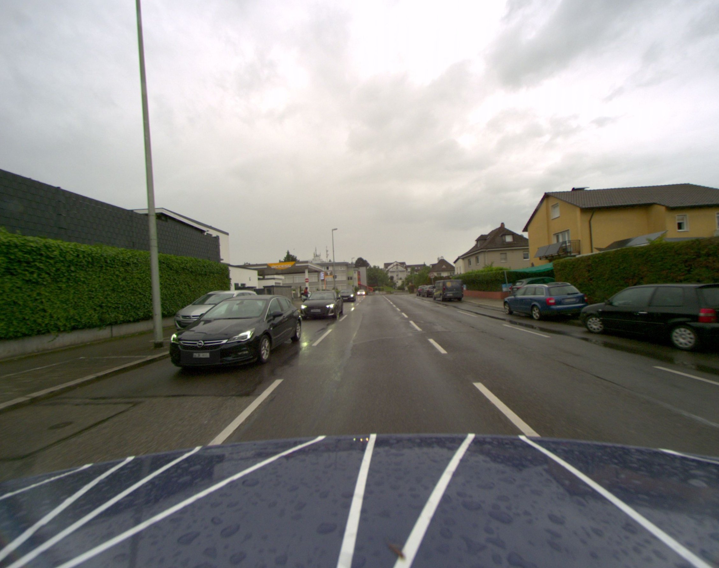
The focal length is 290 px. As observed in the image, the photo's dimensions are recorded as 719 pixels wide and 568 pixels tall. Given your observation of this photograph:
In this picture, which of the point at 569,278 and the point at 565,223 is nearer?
the point at 569,278

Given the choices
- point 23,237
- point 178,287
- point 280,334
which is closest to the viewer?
point 280,334

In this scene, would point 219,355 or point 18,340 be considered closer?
point 219,355

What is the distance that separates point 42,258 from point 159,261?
4.10 metres

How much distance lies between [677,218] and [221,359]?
30906 millimetres

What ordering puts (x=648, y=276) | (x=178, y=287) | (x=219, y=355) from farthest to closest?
(x=178, y=287)
(x=648, y=276)
(x=219, y=355)

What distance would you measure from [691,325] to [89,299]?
49.8 feet

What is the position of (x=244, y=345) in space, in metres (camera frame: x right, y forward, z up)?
(-2.24, 5.82, -1.21)

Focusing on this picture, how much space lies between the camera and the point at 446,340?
342 inches

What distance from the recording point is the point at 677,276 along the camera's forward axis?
896 cm

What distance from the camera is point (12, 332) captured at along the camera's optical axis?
7.31m

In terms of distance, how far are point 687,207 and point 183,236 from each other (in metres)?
33.4

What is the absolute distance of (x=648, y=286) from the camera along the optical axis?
1007 centimetres

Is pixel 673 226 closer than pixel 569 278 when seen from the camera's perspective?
No

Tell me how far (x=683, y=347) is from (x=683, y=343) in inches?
3.1

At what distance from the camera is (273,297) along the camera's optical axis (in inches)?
1020

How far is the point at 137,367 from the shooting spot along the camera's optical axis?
6.62m

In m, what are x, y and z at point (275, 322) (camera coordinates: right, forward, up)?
(-1.93, 6.89, -0.91)

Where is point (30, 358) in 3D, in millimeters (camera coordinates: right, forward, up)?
(-8424, 7884, -1937)

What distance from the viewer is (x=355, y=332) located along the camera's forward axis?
10748mm

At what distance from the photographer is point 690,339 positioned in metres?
5.53

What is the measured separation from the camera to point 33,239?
8460mm

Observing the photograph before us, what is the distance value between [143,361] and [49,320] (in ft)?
10.8
